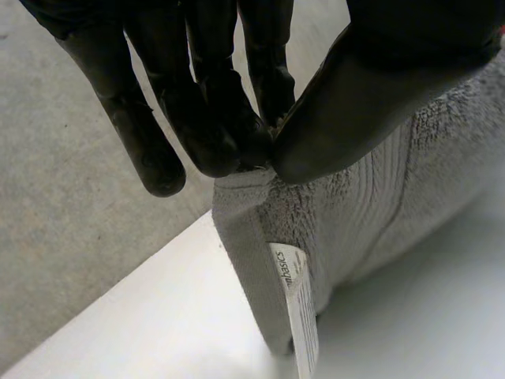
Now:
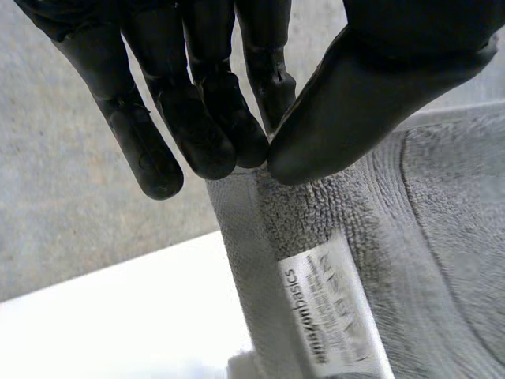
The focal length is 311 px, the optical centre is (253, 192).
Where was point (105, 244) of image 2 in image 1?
[62, 303]
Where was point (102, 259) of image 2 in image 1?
[64, 315]
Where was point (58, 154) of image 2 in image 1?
out of view
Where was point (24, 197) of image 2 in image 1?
out of view
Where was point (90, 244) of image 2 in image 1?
[49, 309]
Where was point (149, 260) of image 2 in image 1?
[104, 301]
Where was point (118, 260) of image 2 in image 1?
[79, 310]
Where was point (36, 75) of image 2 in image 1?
out of view
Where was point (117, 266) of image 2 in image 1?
[79, 316]
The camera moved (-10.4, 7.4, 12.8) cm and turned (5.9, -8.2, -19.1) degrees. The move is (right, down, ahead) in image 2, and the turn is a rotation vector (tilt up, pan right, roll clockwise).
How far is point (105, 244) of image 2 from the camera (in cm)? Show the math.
Match in image 1: (62, 303)
Lens distortion: small
Without the rotation = (62, 303) rotated by (-5.9, 8.2, 19.1) degrees = (85, 270)
Shift in y = 270 - 244 = 26 px
Pixels from centre = 270 - 192 = 78 px
Depth = (focal length × move down - pixels from centre × move ahead) / shift = (311 × 7.4 - 78 × 12.8) / 26 = (2301.4 - 998.4) / 26 = 1303 / 26 = 50.1 cm
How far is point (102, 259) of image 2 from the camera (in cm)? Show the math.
Match in image 1: (64, 315)
Lens distortion: small
Without the rotation = (64, 315) rotated by (-5.9, 8.2, 19.1) degrees = (82, 282)
Shift in y = 282 - 259 = 23 px
Pixels from centre = 282 - 192 = 90 px
Depth = (focal length × move down - pixels from centre × move ahead) / shift = (311 × 7.4 - 90 × 12.8) / 23 = (2301.4 - 1152) / 23 = 1149.4 / 23 = 50.0 cm
